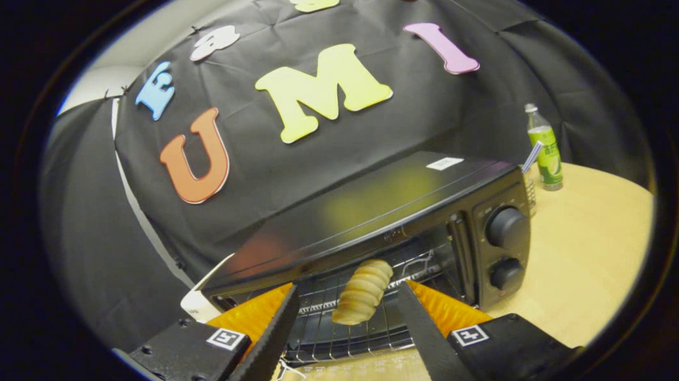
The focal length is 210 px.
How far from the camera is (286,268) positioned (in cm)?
13.4

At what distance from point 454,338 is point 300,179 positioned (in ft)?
1.73

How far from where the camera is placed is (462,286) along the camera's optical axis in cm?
14.5

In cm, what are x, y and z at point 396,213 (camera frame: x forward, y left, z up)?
(13.6, -3.8, -1.8)

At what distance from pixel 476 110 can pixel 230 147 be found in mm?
733

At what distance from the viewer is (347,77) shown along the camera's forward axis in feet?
1.72

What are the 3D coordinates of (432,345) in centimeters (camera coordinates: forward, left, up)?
(6.3, -4.2, -8.0)

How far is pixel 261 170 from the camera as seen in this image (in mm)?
561

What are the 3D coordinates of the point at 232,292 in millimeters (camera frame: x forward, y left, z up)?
(149, 98, -101)

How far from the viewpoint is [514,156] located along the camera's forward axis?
0.48 m

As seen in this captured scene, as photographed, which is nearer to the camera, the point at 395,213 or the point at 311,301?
the point at 395,213

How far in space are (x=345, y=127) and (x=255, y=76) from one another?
0.39 meters

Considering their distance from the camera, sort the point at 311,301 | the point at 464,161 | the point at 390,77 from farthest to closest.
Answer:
the point at 390,77 > the point at 311,301 > the point at 464,161

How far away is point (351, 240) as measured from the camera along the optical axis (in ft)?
0.42

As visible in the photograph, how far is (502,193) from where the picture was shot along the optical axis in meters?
0.11

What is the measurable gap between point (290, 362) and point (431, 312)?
0.718 feet

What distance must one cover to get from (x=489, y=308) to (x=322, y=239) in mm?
218

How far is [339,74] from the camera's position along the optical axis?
52.8 cm

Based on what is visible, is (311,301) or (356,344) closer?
(356,344)

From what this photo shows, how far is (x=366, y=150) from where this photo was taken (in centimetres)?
52.0

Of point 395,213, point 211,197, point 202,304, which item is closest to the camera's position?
point 395,213
